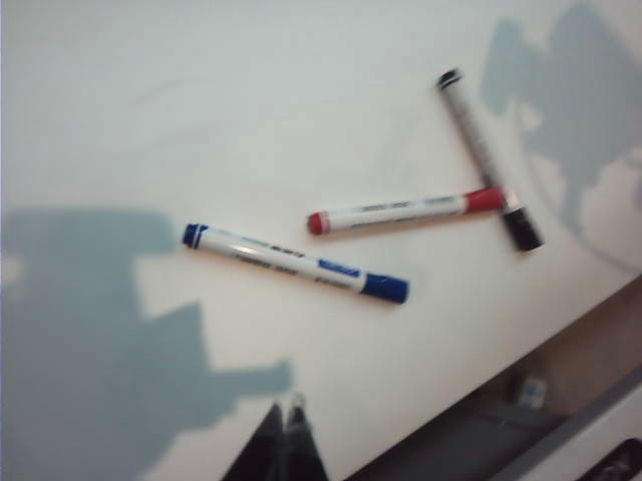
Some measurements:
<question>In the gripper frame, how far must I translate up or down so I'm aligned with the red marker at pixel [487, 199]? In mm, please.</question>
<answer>53 millimeters down.</answer>
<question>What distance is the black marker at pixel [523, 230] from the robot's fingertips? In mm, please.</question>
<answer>286 millimeters.</answer>
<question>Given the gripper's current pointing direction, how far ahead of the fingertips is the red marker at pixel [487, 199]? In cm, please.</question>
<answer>23.7 centimeters.</answer>
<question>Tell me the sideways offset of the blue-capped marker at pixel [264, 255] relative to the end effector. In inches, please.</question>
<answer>1.2 inches to the left.</answer>
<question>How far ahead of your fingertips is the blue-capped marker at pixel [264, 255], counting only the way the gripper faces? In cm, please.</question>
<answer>16.7 centimeters.</answer>
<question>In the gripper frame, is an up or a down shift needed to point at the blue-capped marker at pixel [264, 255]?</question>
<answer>Down.</answer>
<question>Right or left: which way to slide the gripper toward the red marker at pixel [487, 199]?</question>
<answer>Right.</answer>
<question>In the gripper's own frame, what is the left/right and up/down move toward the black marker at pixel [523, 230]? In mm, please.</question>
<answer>148 millimeters to the right and 76 millimeters down.</answer>
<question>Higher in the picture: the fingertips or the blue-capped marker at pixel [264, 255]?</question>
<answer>The blue-capped marker at pixel [264, 255].</answer>
